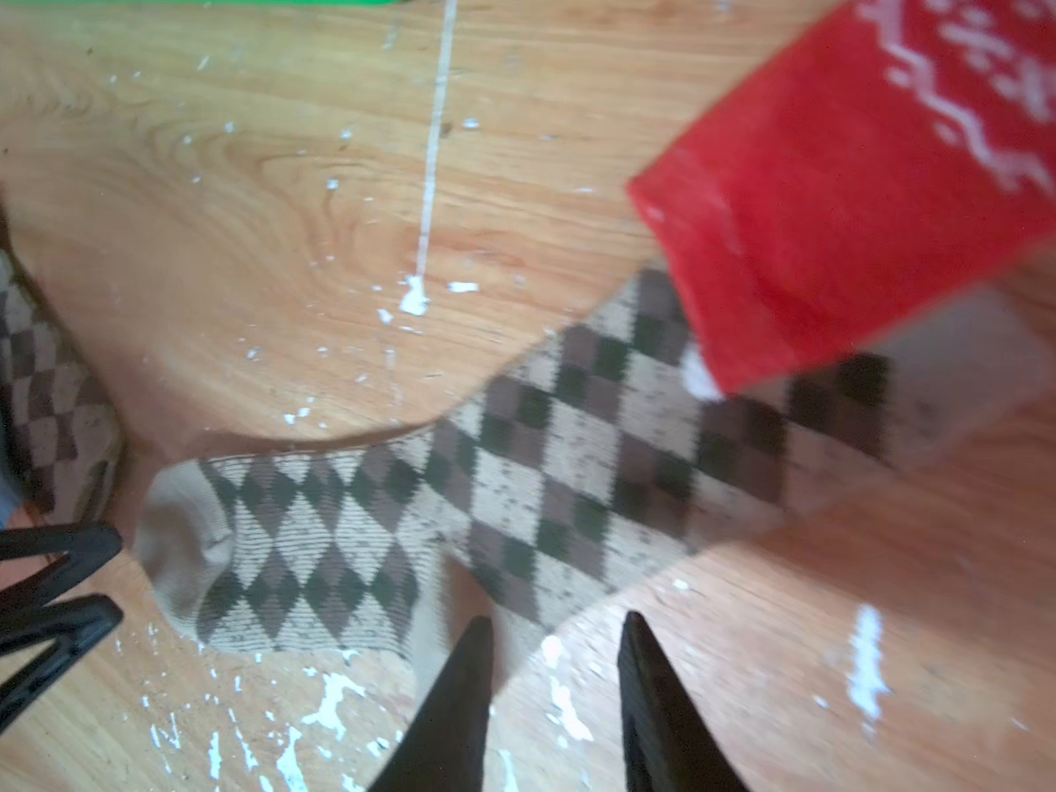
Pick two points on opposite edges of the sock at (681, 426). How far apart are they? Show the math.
Actual span ~ 31.4 cm
Endpoints: (184, 633), (994, 297)
Span in the image = sqrt((994 - 184)**2 + (633 - 297)**2) = 877 px
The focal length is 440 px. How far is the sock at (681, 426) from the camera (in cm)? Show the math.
Depth = focal length * actual span / span in the image = 440 * 31.4 / 877 = 15.8 cm
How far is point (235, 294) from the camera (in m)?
0.196
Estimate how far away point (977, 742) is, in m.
0.113
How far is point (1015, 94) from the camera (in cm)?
9.9
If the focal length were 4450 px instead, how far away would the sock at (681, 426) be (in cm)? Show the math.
Depth = focal length * actual span / span in the image = 4450 * 31.4 / 877 = 159.3 cm
